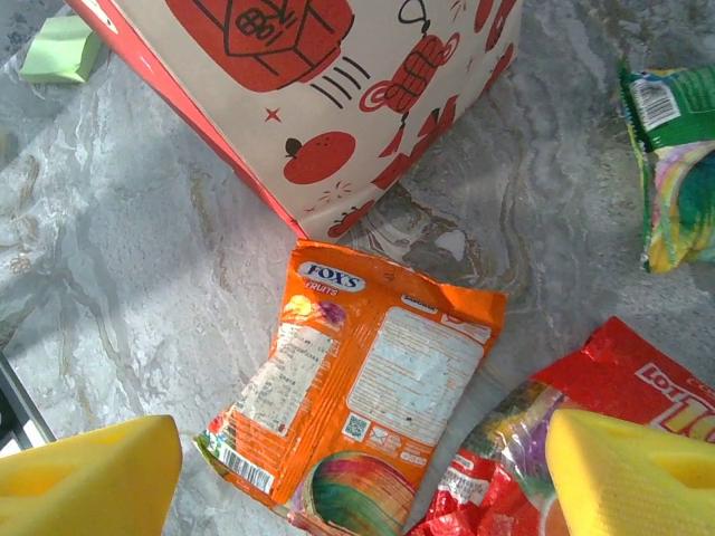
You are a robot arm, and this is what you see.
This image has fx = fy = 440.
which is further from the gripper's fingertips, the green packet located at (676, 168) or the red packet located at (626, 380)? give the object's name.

the green packet

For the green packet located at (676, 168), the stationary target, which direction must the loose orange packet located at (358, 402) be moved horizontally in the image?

right

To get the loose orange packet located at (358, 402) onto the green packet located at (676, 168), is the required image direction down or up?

up

